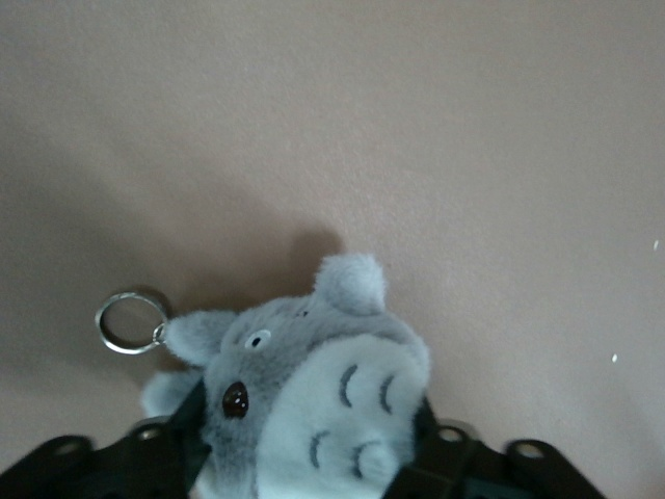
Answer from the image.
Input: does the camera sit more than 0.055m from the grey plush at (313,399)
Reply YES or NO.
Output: YES
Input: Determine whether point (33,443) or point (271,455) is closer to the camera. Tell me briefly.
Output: Point (271,455).
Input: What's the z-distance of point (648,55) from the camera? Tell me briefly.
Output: Maybe 0.160m.
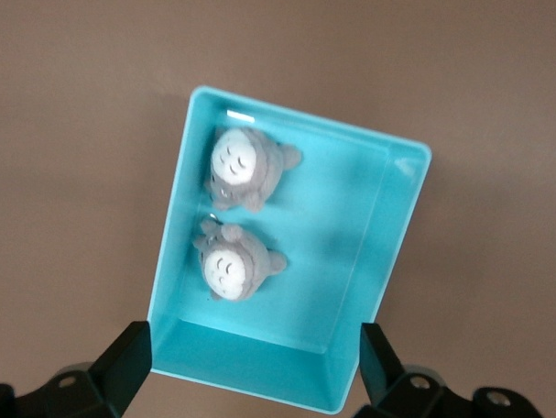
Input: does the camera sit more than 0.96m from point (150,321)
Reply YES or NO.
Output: NO
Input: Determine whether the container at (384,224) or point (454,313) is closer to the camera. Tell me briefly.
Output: The container at (384,224).
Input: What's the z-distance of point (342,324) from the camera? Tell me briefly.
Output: Maybe 0.473m.
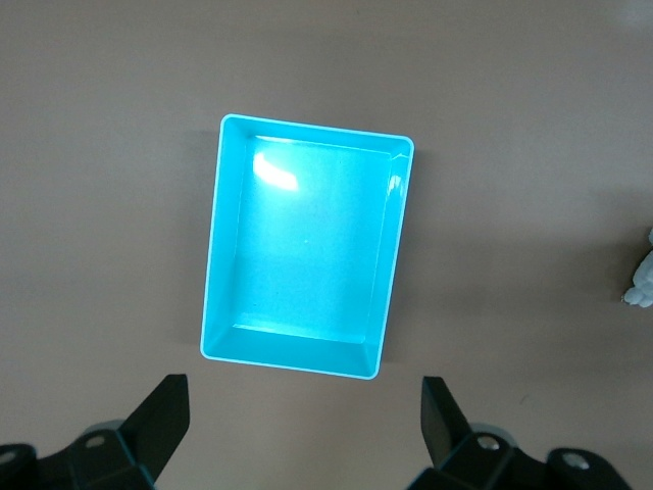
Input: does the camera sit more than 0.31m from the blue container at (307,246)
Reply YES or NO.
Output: YES
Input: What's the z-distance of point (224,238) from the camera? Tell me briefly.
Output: Maybe 0.549m.
